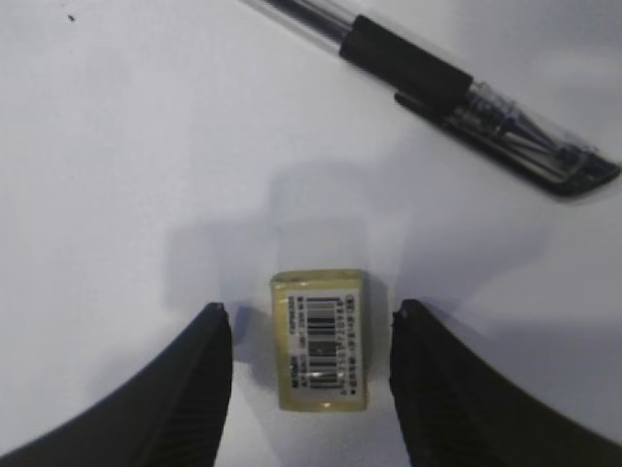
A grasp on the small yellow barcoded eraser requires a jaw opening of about 0.022m.
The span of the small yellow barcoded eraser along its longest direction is 0.034m.
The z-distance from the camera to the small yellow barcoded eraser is 0.114m.
